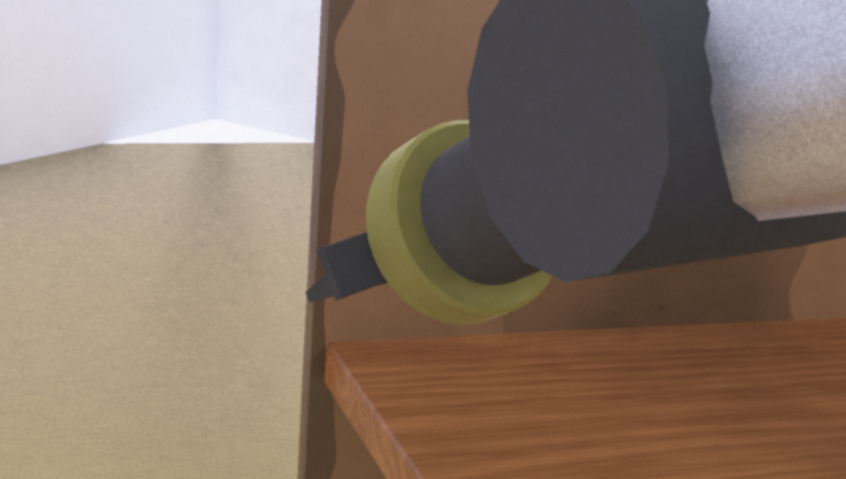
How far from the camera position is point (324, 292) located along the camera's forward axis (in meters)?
0.693

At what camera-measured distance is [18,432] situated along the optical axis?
2.665 metres

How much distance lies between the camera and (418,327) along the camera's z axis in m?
0.990

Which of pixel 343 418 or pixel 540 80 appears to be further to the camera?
pixel 343 418

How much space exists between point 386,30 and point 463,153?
1.207 ft

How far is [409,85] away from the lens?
937 mm

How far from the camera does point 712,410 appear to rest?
0.907 metres

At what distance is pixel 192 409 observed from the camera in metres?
2.815

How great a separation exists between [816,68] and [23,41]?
4240 mm

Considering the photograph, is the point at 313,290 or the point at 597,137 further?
the point at 313,290

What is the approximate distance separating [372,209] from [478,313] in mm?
61

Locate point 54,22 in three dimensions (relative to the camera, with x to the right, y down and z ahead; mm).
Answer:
(-1119, -659, 4487)

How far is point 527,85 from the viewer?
47.6 cm

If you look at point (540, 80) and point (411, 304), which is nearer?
point (540, 80)

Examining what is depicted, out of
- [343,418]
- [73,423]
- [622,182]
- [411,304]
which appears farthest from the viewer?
[73,423]

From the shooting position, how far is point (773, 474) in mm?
825

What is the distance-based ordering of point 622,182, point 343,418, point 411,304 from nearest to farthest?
point 622,182 → point 411,304 → point 343,418

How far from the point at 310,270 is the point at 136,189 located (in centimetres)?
339.8

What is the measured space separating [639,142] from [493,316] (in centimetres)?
18.7

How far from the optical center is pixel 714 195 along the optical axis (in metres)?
0.443

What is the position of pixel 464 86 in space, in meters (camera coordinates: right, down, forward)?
(0.027, -0.098, 0.949)

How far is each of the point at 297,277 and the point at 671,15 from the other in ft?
10.507

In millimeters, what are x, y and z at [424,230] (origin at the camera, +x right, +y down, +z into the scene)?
(1, -4, 592)
